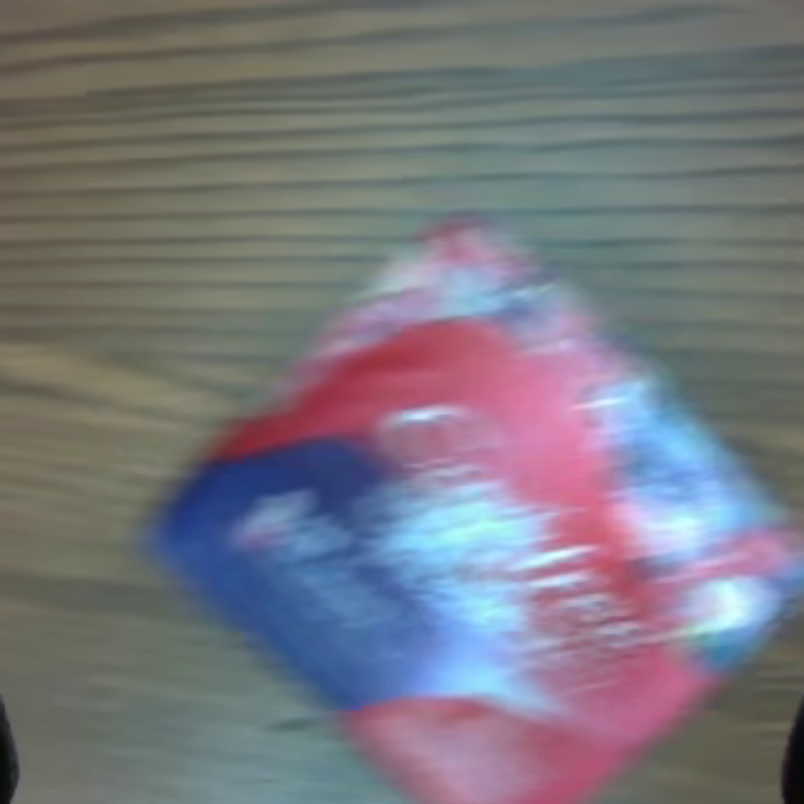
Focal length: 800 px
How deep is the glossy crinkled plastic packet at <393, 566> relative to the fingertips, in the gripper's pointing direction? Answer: The glossy crinkled plastic packet at <393, 566>: 9.1 cm.
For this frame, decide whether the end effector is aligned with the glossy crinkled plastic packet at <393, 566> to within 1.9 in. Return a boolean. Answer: true
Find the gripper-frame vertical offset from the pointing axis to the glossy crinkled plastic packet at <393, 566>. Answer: Move the gripper 3.7 cm down.
